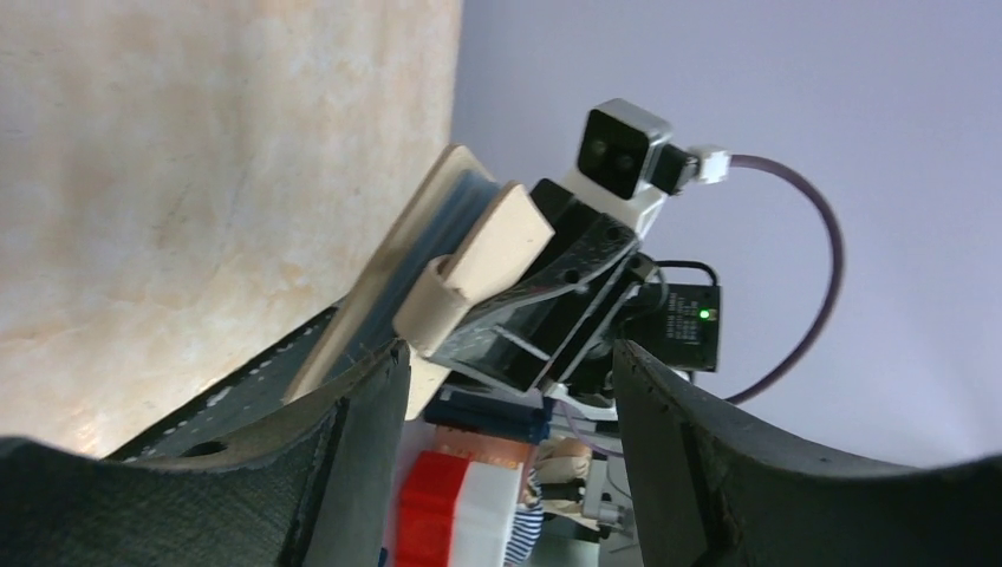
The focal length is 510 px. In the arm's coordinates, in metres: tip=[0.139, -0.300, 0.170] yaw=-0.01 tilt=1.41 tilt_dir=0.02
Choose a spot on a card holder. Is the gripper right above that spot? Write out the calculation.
Card holder: pixel (473, 253)
Going straight down, the gripper lands at: (26, 282)
Offset right in the picture ≈ 0.034 m
Offset up in the picture ≈ 0.003 m
Picture right, in the arm's axes = (cos(yaw), sin(yaw)) = (cos(-0.01), sin(-0.01)) = (1.000, -0.010)
Picture up, in the arm's axes = (-sin(yaw), cos(yaw)) = (0.010, 1.000)
Move = offset right · picture right + offset up · picture up = 0.034 · (1.000, -0.010) + 0.003 · (0.010, 1.000) = (0.034, 0.003) m
Target = tip + move = (0.139, -0.300) + (0.034, 0.003) = (0.173, -0.297) m
Distance to move = √(0.034² + 0.003²) = 0.034 m
Lined up (within 0.02 m)? 0.034 ≥ 0.02, so no
